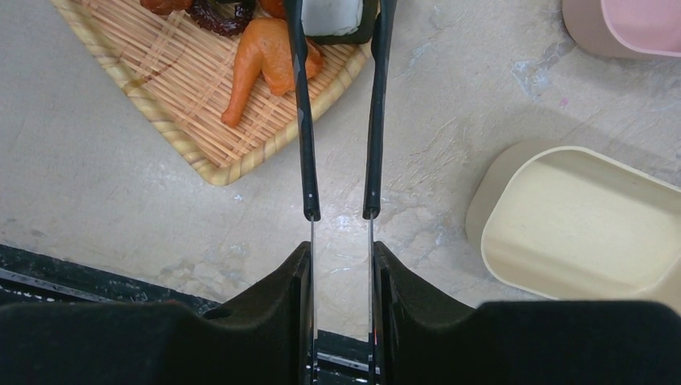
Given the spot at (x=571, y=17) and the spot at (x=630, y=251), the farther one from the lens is the spot at (x=630, y=251).
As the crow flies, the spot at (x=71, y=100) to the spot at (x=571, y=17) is 33 cm.
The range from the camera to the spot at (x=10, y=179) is 26 cm.
